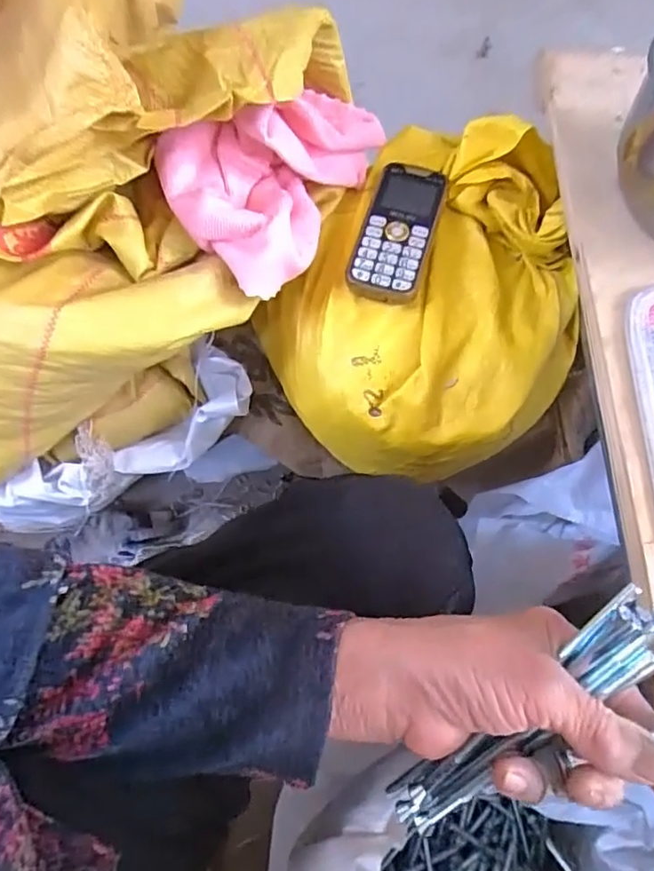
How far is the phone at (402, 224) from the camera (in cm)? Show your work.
Edges: (415, 167), (377, 300)
True size parallel to the image plane: about 11.2 cm
Size in the image = sqrt((415 - 377)^2 + (300 - 167)^2) = 138 px
Focal length: about 570 px
Distance from the camera = focal length * true size / size in the image = 570 * 11.2 / 138 = 46.3 cm
